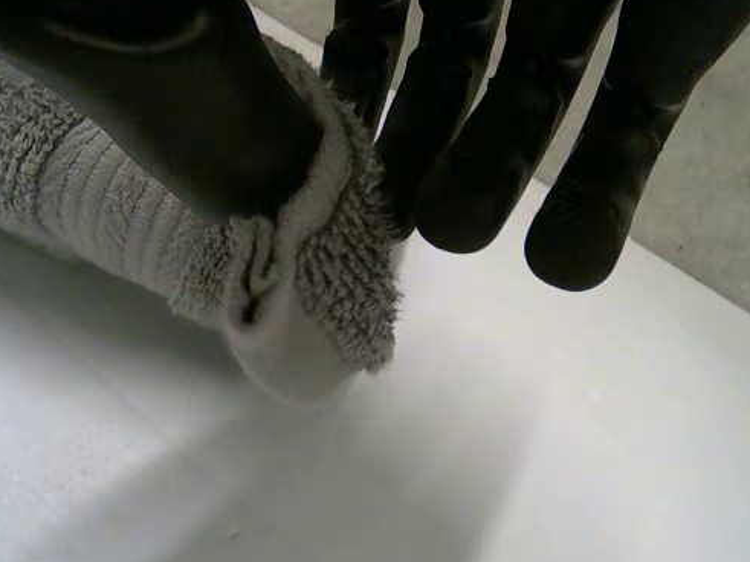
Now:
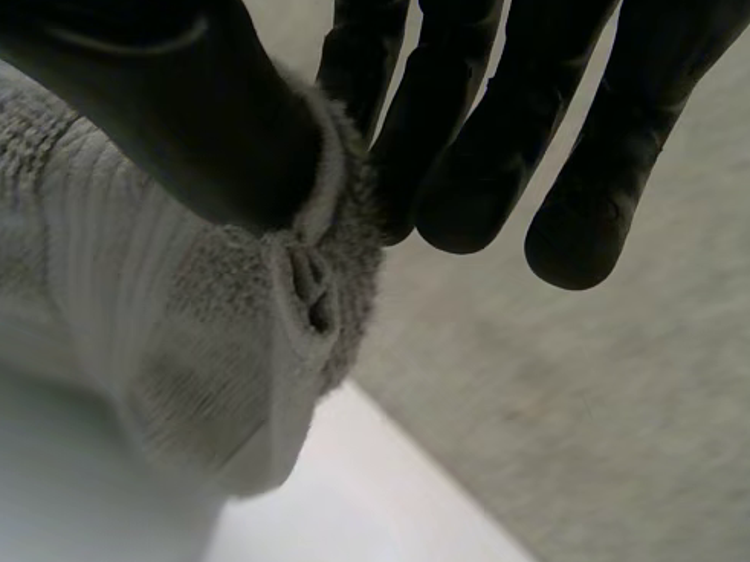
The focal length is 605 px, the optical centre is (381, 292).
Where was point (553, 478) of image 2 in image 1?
out of view
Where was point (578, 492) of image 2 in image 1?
out of view
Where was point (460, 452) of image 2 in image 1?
[690, 238]
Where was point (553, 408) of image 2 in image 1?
out of view
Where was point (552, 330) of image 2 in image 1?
out of view
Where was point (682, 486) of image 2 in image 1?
out of view
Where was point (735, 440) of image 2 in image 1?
out of view
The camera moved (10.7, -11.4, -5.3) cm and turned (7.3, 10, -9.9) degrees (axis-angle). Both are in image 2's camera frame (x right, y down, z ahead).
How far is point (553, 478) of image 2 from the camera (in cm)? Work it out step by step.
Same point in image 1: out of view, so can't triangulate
Estimated depth ≈ 65.5 cm
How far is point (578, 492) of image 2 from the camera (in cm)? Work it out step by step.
Same point in image 1: out of view, so can't triangulate
Estimated depth ≈ 64.7 cm
